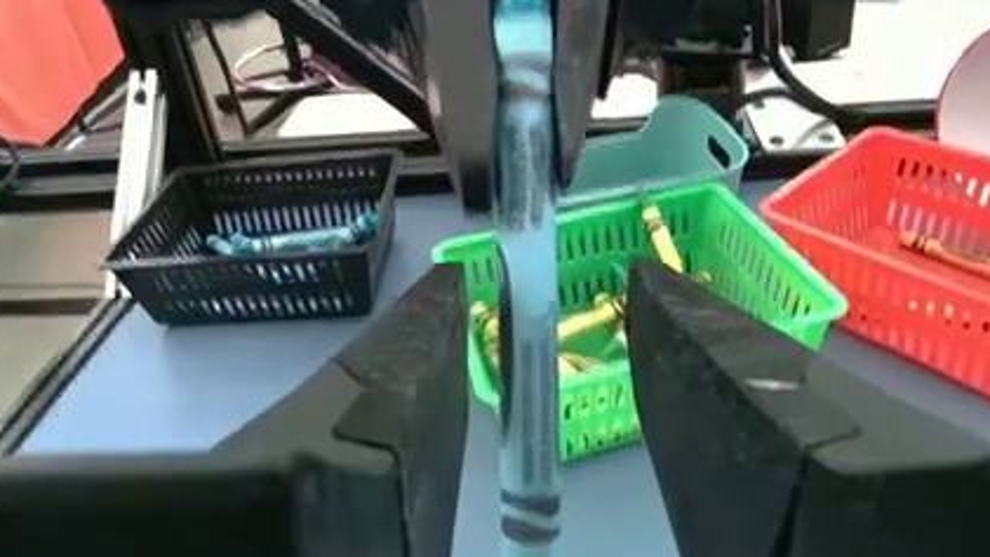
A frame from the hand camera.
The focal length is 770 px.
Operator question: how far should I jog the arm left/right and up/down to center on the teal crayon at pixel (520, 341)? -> Left: 0.3 centimeters and down: 0.6 centimeters.
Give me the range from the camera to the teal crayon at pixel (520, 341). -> About 11.2 centimeters.
